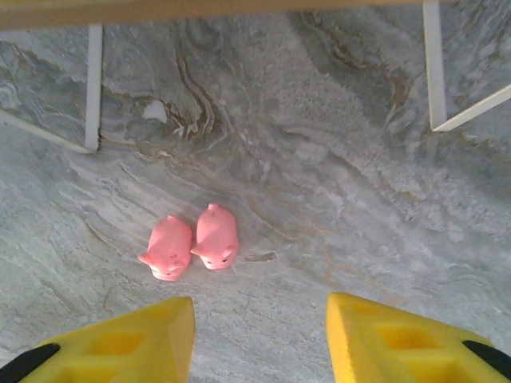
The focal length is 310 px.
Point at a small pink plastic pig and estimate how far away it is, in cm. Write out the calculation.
Location: (168, 257)
Endpoints: (155, 277), (183, 222)
Size in the image = sqrt((183 - 155)^2 + (277 - 222)^2) = 62 px
Physical size ≈ 4.6 cm
Distance = focal length * physical size / size in the image = 310 * 4.6 / 62 = 23.0 cm
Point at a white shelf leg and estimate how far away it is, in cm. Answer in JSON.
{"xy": [439, 119], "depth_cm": 24.1}
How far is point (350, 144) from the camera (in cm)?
24.7
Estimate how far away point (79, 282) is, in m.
0.25
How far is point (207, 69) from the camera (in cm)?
26.1
